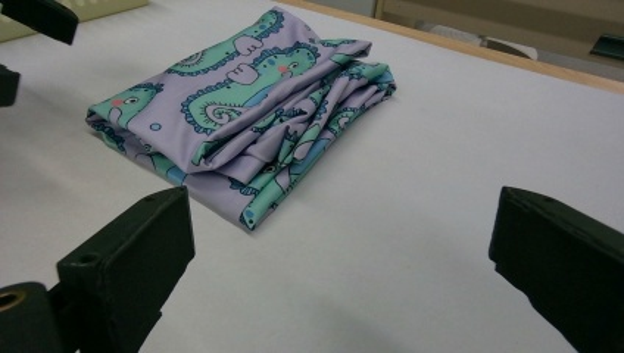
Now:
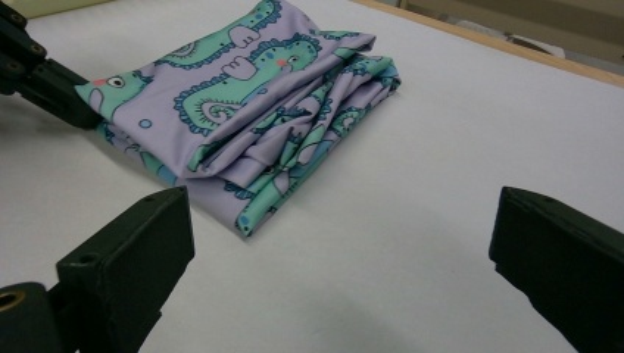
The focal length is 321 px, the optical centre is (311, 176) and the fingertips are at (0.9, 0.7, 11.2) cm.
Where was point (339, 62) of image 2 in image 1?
[336, 67]
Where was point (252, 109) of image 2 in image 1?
[254, 112]
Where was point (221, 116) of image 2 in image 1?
[223, 118]
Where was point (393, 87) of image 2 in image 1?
[389, 92]
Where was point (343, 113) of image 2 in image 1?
[339, 114]
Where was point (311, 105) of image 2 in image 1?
[307, 105]
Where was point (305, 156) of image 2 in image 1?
[301, 152]
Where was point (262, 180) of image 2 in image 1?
[264, 177]
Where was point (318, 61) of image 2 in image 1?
[316, 66]
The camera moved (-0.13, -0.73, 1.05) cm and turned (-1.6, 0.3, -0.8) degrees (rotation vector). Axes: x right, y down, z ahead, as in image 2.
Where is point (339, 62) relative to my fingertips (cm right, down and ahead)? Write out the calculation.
Match in image 1: (336, 67)
Lens distortion: small
Corrected for the turn = (336, 67) rotated by (1.6, -0.3, 0.8) degrees = (336, 57)
Parallax in y = 57 - 62 = -5 px, too small to triangulate
Depth: about 23.5 cm
Right of the camera = (x - centre x) * depth / focal length = (339 - 311) * 23.5 / 321 = 2.0 cm
Down from the camera = (y - centre y) * depth / focal length = (62 - 176) * 23.5 / 321 = -8.3 cm
Offset = (right, down, depth) - fingertips = (2.0, -8.3, 23.5) - (0.9, 0.7, 11.2) = (1.1, -9.0, 12.3) cm
Would the fingertips close on that exact spot? no
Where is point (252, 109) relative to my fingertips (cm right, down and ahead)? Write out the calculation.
Match in image 1: (254, 112)
Lens distortion: small
Corrected for the turn = (254, 112) rotated by (1.6, -0.3, 0.8) degrees = (253, 102)
Parallax in y = 102 - 109 = -7 px, too small to triangulate
Depth: about 19.4 cm
Right of the camera = (x - centre x) * depth / focal length = (252 - 311) * 19.4 / 321 = -3.6 cm
Down from the camera = (y - centre y) * depth / focal length = (109 - 176) * 19.4 / 321 = -4.0 cm
Offset = (right, down, depth) - fingertips = (-3.6, -4.0, 19.4) - (0.9, 0.7, 11.2) = (-4.5, -4.7, 8.2) cm
Would the fingertips close on that exact spot? no
